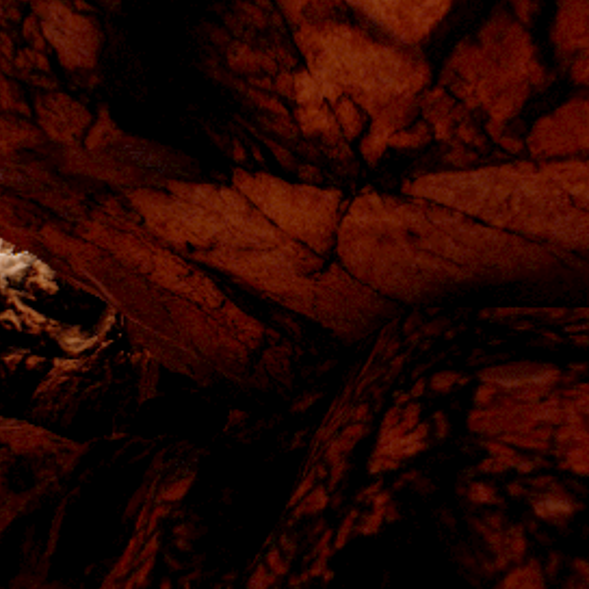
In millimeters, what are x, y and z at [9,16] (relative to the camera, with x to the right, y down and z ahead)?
(-2901, -2855, 7020)

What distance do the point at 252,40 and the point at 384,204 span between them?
2204 mm

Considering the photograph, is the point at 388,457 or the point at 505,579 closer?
the point at 505,579

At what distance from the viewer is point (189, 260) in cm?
1017

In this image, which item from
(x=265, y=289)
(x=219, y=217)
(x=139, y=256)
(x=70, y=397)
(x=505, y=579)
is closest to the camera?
(x=505, y=579)

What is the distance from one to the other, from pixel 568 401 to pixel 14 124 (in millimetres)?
6894

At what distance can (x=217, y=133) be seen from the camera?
7.90 m

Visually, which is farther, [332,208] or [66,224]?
[66,224]

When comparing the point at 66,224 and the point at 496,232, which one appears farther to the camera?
the point at 66,224

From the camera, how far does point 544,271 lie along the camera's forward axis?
23.5 ft

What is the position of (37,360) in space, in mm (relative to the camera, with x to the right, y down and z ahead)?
(-14410, 3611, 39288)

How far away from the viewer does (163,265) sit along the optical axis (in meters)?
10.6

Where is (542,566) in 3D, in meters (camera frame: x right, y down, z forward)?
(1.49, 1.62, 4.19)

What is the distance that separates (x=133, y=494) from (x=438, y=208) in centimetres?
1643

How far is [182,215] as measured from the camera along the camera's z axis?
925cm

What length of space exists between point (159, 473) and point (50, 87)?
14.8 feet

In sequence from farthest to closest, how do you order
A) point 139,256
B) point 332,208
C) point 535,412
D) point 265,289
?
point 139,256, point 265,289, point 332,208, point 535,412

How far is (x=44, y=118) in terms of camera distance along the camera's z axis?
8.09 metres

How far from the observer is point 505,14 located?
17.8 ft

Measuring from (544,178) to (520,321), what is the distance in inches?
58.1

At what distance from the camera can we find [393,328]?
7.25m

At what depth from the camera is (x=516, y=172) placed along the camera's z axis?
257 inches

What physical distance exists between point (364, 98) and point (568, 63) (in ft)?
5.96
